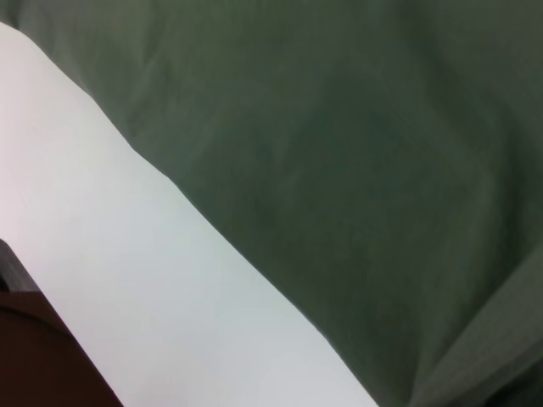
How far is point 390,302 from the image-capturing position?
0.214m

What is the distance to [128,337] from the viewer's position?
0.310 meters

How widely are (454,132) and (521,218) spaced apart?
0.043 meters

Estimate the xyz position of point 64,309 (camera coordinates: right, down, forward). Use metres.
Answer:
(-0.141, 0.070, 0.346)

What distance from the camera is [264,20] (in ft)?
0.907

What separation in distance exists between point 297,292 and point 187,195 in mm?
90

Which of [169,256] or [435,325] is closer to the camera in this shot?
[435,325]

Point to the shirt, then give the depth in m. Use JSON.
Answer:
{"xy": [356, 153], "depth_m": 0.234}

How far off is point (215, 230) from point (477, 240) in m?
0.141

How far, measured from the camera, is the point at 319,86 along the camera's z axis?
0.248 metres

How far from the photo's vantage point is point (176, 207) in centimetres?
30.6

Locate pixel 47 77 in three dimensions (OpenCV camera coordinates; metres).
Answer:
(-0.175, -0.097, 0.397)

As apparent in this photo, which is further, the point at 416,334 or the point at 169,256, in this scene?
the point at 169,256

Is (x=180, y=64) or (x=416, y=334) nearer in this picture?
(x=416, y=334)

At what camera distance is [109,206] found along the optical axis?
1.114ft

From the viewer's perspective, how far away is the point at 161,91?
31.4 centimetres

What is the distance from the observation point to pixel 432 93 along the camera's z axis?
0.714ft

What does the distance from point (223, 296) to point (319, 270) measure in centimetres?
6.4
